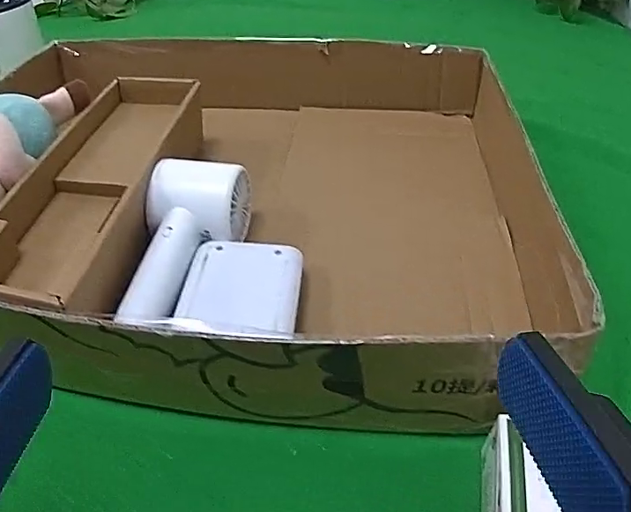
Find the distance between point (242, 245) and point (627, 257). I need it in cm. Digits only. 28.9
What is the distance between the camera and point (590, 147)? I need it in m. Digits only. 0.497
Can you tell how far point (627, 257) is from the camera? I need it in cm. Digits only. 37.1
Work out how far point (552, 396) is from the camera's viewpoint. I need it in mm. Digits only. 89
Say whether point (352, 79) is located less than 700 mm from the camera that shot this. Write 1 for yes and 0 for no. 1
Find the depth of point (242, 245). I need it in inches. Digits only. 13.1
